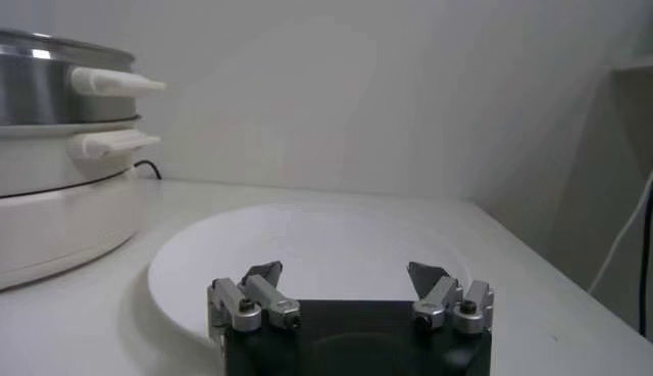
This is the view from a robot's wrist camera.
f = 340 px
For the spot at (350, 82) and the flat white plate at (307, 255), which is farther from the camera?
(1) the flat white plate at (307, 255)
(2) the spot at (350, 82)
Answer: 2
What's the as-the-crow-flies distance from the spot at (350, 82) to the flat white plate at (307, 255)?
(1) 37 centimetres
(2) 52 centimetres
Answer: 1
I'd like the distance from the camera to the spot at (36, 244).
(1) 15 centimetres
(2) 30 centimetres
Answer: 2
What distance is the spot at (609, 221) from the camera at?
(1) 109 centimetres
(2) 68 centimetres
Answer: 2
Find the real distance, not the image one, between the spot at (588, 270) and the spot at (563, 26).
(1) 35 centimetres
(2) 25 centimetres
(3) 50 centimetres
Answer: 3
is the spot at (152, 141) closer than 25 centimetres to the camera
(1) Yes
(2) No
Answer: 2
